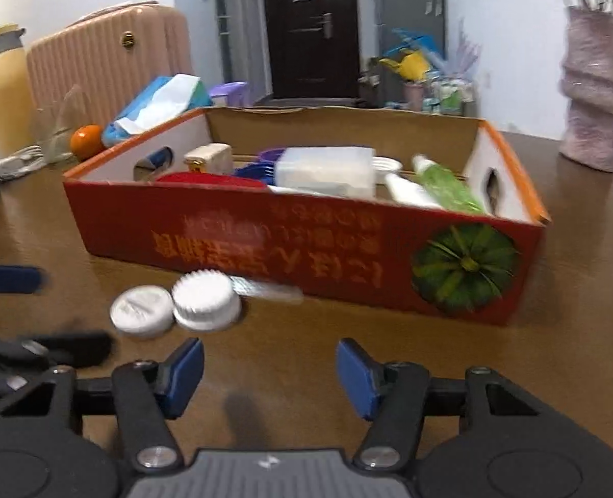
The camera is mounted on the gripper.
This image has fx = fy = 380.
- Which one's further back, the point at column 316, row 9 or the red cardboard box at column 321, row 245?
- The point at column 316, row 9
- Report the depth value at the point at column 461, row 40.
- About 199 cm
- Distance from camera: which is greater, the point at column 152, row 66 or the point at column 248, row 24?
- The point at column 248, row 24
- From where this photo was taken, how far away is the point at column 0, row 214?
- About 38 cm
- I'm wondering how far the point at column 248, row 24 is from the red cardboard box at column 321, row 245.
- About 448 cm
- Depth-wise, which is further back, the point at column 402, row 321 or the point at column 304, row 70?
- The point at column 304, row 70
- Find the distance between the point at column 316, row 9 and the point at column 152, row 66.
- About 440 cm
